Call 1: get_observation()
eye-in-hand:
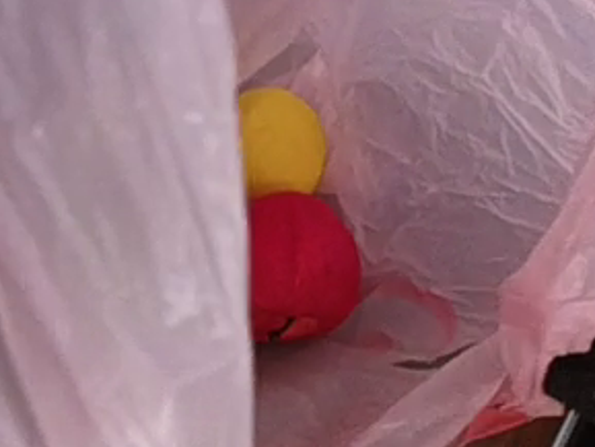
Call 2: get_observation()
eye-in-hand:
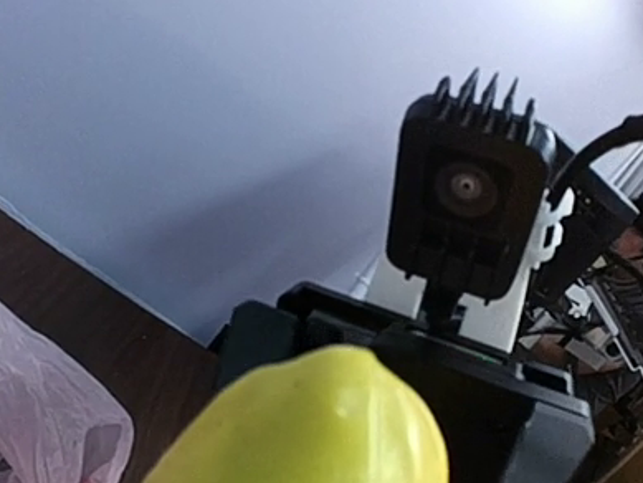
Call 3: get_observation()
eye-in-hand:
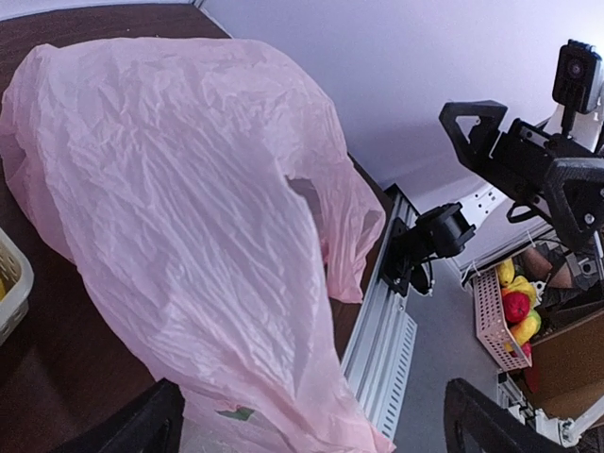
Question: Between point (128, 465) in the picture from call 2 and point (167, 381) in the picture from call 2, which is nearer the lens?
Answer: Point (128, 465) in the picture from call 2

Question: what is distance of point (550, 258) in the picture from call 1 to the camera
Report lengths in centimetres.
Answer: 19.6 centimeters

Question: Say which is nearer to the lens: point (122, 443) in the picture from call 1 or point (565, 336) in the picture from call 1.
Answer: Point (122, 443) in the picture from call 1

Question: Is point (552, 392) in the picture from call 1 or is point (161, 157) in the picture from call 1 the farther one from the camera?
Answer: Point (552, 392) in the picture from call 1

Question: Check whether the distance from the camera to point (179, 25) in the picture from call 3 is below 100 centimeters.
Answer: Yes

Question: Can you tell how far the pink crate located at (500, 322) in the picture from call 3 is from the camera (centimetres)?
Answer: 63.3 centimeters

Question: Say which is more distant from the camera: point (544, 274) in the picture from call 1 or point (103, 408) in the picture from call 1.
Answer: Point (544, 274) in the picture from call 1

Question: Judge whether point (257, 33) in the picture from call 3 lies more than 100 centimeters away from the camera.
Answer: No

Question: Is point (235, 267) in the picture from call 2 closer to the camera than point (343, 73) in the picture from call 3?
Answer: No

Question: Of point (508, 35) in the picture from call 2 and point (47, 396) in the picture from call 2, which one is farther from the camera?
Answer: Point (508, 35) in the picture from call 2

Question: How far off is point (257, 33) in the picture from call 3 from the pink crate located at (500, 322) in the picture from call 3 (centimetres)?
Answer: 90.3 centimeters

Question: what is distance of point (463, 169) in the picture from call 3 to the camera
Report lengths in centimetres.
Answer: 67.2 centimeters

